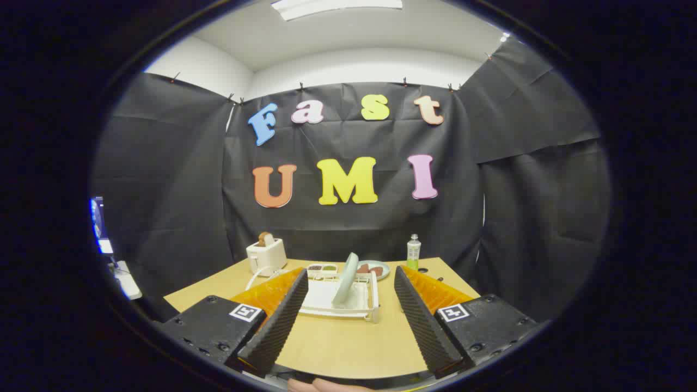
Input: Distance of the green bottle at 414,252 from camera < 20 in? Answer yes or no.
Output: no
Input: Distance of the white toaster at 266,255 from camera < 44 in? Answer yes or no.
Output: yes
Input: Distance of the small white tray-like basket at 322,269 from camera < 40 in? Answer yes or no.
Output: yes
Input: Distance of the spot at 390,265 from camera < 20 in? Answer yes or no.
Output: no
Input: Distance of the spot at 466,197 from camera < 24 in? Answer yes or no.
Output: no
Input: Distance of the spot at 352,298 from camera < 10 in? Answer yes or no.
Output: no
